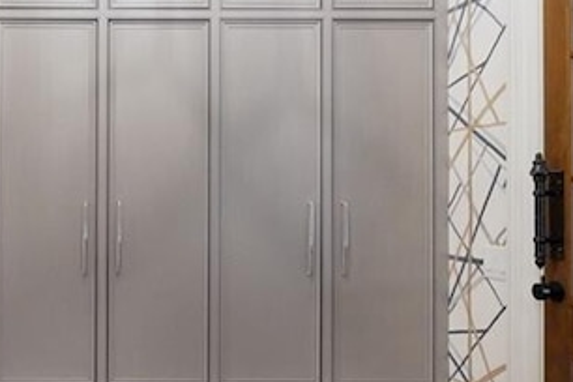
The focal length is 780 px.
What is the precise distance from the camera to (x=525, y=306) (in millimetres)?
2505

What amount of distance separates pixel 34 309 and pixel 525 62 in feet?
5.97

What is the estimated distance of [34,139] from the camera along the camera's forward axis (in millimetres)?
2679

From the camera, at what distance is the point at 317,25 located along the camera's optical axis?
2.84 m

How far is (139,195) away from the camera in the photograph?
8.98 ft

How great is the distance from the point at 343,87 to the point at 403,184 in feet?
1.35

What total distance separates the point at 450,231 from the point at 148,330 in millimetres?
1142

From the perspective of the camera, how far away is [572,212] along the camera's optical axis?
234 cm

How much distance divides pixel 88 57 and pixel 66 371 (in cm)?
113

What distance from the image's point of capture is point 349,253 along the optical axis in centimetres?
285

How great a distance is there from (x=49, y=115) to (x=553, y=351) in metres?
1.80

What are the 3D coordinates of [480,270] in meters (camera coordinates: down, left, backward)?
(0.27, -0.65, -2.76)

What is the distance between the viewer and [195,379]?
2768 millimetres

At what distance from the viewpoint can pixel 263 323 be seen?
280 centimetres

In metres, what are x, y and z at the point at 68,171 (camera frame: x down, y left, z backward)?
(-0.07, 0.78, -2.70)

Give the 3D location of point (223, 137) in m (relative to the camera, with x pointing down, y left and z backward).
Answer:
(-0.19, 0.23, -2.78)

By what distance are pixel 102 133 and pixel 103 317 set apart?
655 mm

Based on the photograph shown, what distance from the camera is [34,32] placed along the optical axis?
2.67 meters
